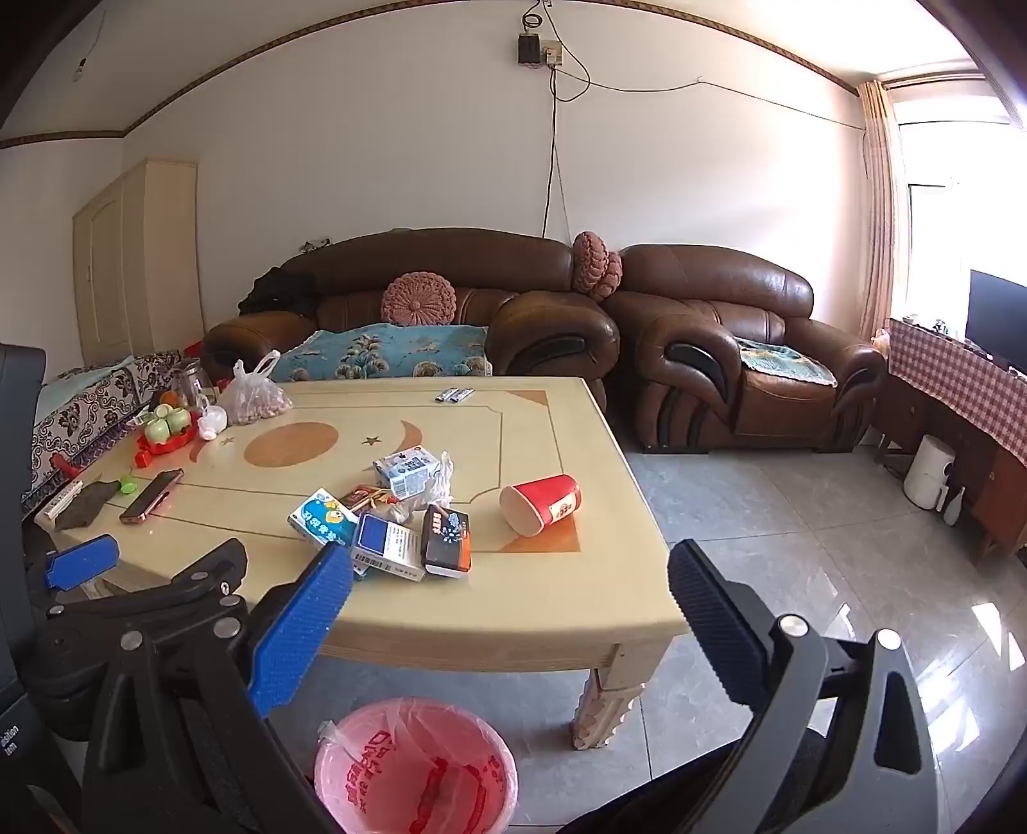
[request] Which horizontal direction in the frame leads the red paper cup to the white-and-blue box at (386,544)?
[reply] Left.
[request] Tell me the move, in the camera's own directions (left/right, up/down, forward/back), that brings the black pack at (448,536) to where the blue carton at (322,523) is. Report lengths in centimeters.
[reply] Left: 14.6 cm, up: 1.3 cm and back: 2.5 cm.
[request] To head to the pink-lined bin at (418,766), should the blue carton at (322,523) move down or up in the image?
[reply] Down.
